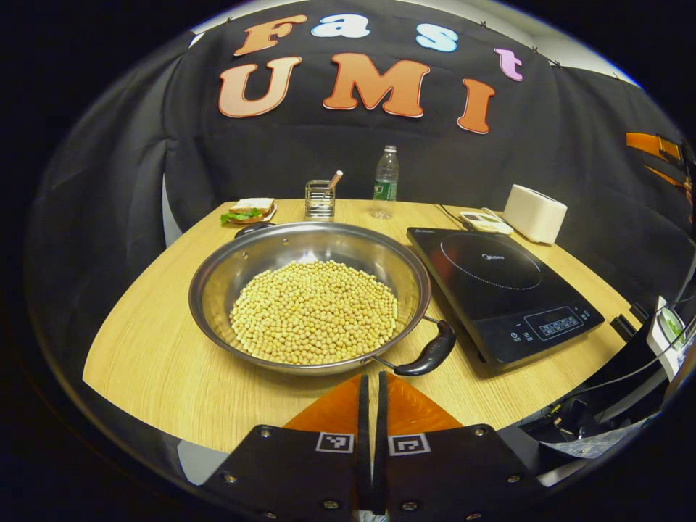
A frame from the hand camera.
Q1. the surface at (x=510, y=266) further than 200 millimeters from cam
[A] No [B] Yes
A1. B

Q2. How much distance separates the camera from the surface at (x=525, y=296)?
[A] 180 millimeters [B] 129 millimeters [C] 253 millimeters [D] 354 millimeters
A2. C

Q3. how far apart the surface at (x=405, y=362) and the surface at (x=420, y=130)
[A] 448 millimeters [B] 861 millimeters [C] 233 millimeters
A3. B

